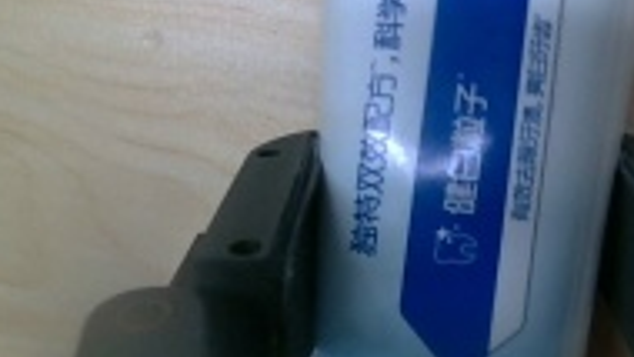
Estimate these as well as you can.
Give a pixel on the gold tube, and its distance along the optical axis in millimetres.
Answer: No gold tube visible
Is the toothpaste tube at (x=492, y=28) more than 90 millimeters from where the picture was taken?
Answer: No
